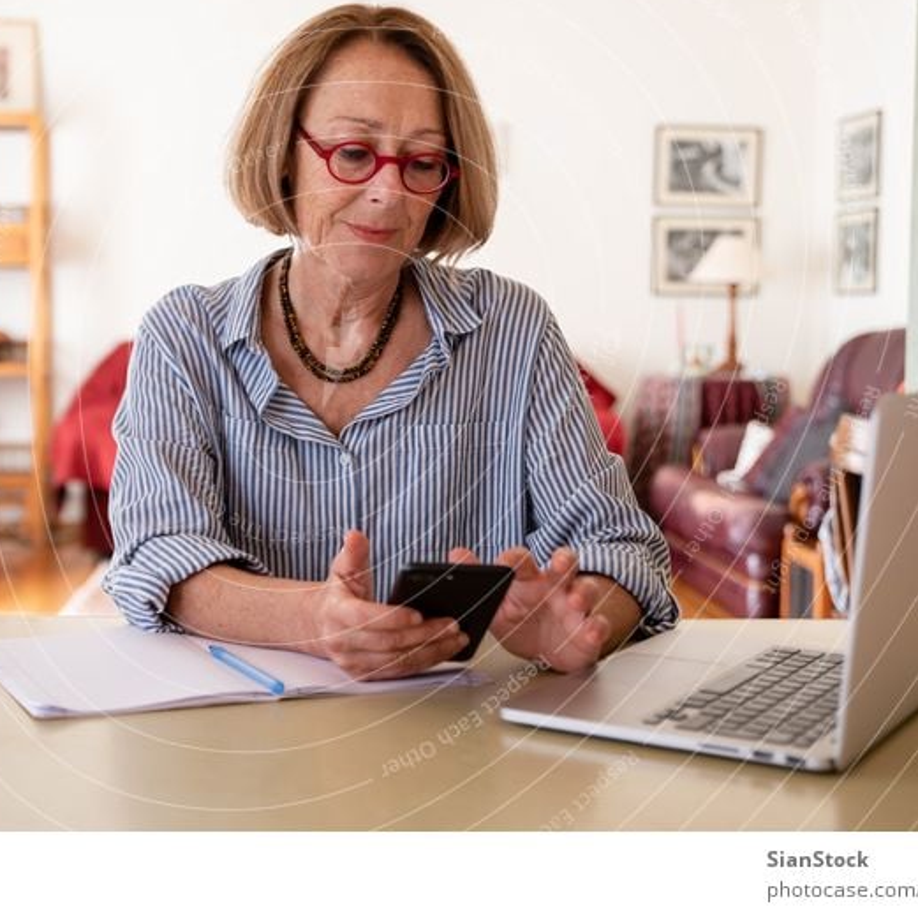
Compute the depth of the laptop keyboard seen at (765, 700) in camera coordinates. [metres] Approximately 1.487 m
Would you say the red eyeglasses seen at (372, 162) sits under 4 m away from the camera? Yep
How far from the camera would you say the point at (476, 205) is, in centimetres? Approximately 202.2 cm
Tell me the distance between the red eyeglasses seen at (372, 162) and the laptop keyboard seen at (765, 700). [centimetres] Approximately 65.2 cm
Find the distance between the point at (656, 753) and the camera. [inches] Approximately 55.3 in
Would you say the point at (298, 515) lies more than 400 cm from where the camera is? Nope
